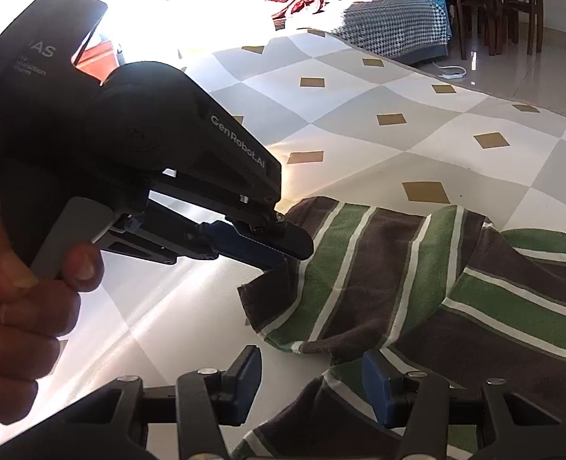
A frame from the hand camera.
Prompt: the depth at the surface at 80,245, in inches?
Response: 5.1

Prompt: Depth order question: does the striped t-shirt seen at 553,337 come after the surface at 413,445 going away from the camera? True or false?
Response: true

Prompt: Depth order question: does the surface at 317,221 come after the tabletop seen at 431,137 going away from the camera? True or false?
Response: false

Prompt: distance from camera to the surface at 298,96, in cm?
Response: 60.6

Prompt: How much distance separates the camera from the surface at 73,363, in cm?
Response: 26.8

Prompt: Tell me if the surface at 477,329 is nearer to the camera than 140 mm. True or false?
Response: false

